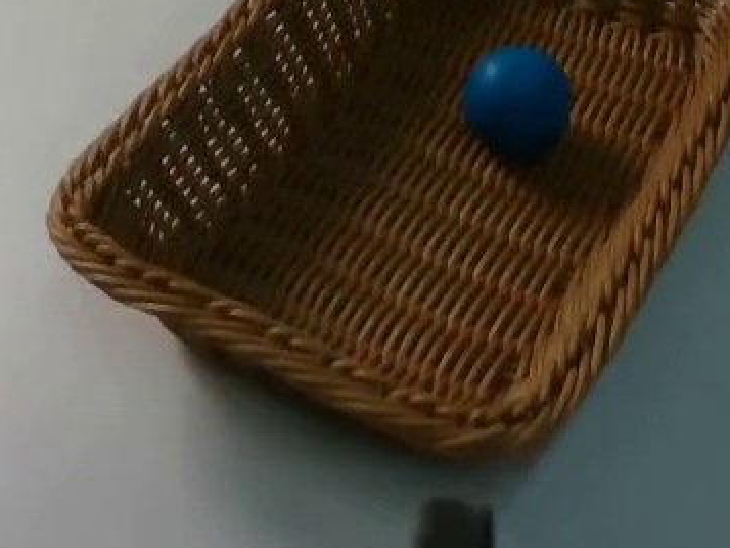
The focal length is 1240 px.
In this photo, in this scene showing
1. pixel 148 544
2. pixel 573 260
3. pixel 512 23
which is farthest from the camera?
pixel 512 23

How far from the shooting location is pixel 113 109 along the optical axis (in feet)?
1.858

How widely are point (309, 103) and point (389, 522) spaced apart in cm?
19.9

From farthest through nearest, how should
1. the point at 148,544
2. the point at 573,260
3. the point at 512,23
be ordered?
the point at 512,23, the point at 573,260, the point at 148,544

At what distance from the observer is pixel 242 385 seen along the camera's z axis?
0.470 meters

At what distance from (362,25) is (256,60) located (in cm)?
7.5

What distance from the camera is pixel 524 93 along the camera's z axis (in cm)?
50.2

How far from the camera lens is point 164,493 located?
44.1cm

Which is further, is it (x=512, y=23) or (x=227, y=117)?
(x=512, y=23)

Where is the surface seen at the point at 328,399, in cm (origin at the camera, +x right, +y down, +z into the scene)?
(-1.2, 4.0, 40.1)

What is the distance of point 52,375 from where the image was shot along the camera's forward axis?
1.556 feet

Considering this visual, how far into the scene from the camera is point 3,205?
0.530m

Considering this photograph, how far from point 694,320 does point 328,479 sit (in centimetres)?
15.8

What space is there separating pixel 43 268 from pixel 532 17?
25.4 centimetres

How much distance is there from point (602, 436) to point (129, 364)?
17.9cm

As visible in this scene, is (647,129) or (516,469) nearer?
(516,469)

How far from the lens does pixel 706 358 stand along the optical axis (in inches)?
18.62

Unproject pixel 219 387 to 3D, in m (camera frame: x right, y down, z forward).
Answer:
(-0.054, 0.042, 0.469)

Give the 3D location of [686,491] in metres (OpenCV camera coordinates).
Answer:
(0.113, 0.077, 0.437)

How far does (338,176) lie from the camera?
0.526 metres

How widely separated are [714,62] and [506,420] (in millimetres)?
234

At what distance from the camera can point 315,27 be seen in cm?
54.2
